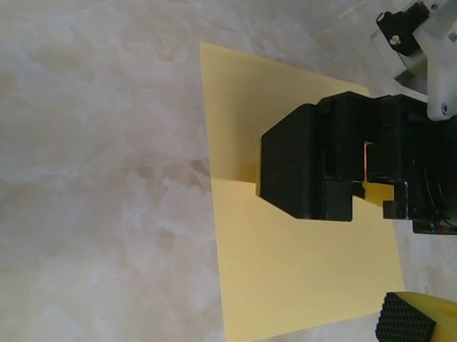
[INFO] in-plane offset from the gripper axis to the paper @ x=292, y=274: 72 millimetres right; 110 millimetres down.
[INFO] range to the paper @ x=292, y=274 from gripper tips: 189 millimetres.
